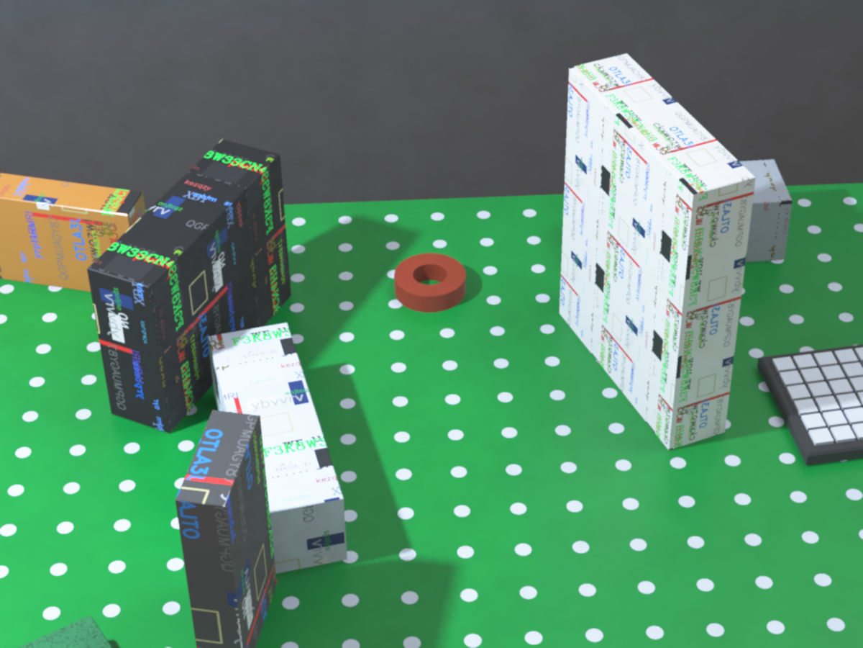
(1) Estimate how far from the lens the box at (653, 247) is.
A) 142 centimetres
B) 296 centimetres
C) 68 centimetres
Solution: A
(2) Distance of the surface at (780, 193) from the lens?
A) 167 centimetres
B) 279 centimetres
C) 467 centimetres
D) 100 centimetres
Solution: A
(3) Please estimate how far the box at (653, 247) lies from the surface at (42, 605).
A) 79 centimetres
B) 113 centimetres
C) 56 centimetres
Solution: C
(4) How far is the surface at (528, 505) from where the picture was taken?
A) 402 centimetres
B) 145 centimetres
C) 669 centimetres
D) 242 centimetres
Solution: B
